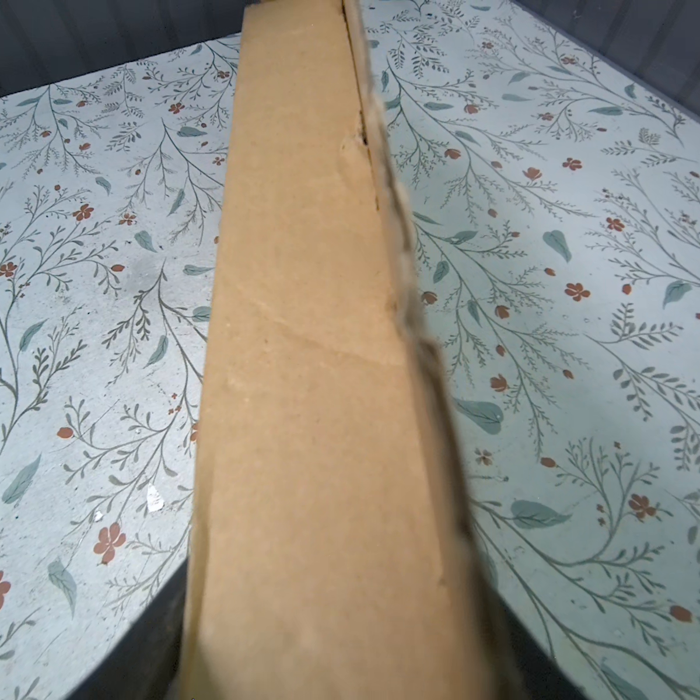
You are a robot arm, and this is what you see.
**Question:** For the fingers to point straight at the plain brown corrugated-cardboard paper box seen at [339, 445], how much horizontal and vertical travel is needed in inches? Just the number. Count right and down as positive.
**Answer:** [0.1, -1.3]

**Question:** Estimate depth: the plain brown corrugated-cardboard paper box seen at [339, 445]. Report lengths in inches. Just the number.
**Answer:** 3.2

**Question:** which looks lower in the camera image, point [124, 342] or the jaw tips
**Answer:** the jaw tips

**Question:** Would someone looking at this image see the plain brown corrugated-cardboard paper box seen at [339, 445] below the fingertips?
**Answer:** no

